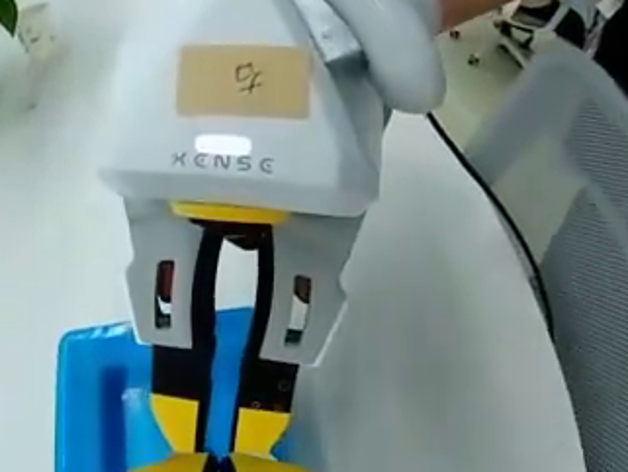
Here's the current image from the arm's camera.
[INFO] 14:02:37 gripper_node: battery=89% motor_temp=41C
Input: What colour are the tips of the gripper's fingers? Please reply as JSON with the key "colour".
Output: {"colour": "yellow"}
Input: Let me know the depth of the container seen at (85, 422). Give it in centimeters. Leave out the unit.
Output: 19.5
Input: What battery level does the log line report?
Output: 89%
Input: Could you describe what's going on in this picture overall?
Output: A pale grey and white gripper device with black fingers is held over a white table, with a blue plastic container beneath it. A person's arm is partly visible at the top, and a black cable trails down the right side. Mesh-backed office seating stands beside the table, and a bit of green leaf shows in the top left corner.
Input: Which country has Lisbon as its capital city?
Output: Portugal
